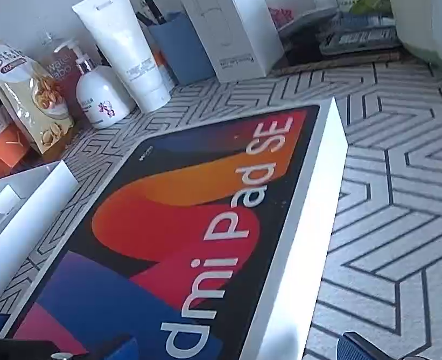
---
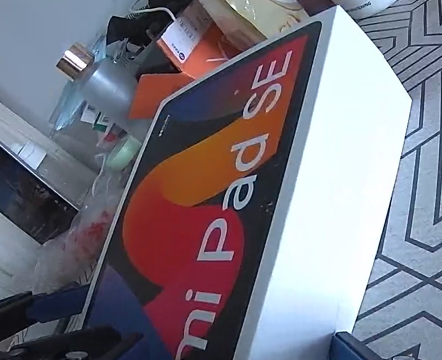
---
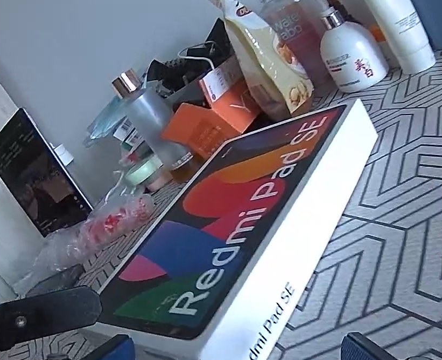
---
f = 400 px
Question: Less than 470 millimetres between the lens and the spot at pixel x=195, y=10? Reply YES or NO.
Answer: NO

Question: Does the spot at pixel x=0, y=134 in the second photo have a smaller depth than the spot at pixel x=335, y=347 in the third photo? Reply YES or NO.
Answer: NO

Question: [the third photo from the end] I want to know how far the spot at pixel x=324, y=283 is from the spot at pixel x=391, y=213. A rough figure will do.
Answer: 60 millimetres

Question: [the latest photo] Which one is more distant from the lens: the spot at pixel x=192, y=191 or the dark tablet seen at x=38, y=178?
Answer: the dark tablet seen at x=38, y=178

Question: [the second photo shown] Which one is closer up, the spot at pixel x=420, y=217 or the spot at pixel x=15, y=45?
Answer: the spot at pixel x=420, y=217

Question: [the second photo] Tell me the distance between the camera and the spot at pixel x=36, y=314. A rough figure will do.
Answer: 247 millimetres

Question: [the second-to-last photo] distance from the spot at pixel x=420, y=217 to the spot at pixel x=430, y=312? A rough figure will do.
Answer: 49 millimetres

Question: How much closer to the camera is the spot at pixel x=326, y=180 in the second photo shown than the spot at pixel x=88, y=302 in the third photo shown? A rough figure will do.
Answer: 25 millimetres

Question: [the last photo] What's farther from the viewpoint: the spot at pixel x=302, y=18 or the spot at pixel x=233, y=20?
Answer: the spot at pixel x=302, y=18

